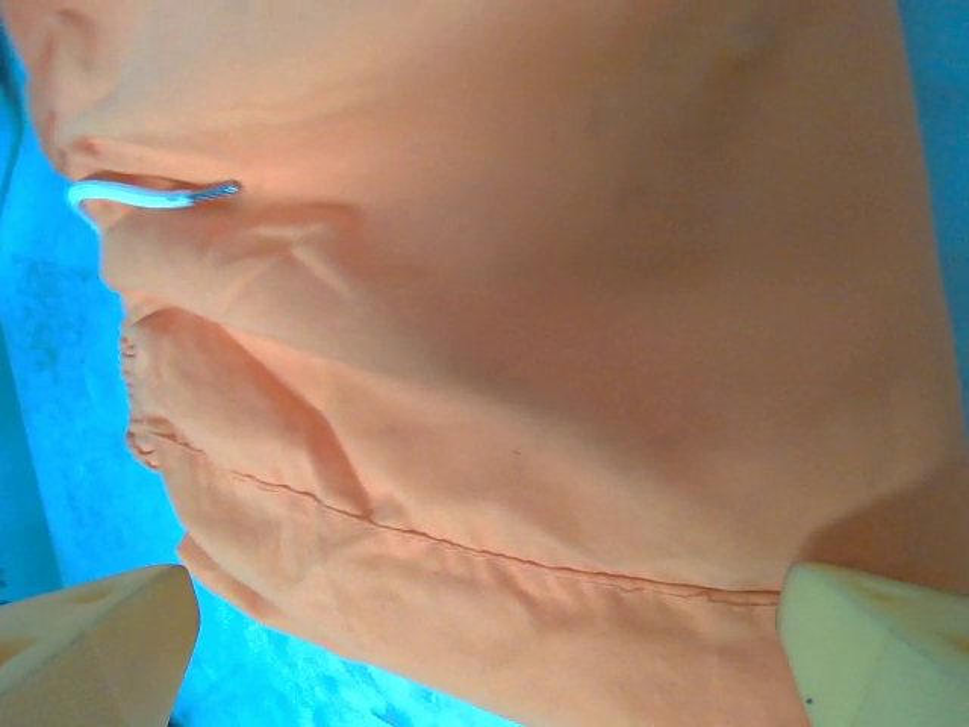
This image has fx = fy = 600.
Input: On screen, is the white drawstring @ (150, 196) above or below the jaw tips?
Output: Above
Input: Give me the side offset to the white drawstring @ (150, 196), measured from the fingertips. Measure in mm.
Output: Left: 103 millimetres
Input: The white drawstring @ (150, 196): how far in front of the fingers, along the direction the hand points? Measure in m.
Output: Approximately 0.118 metres
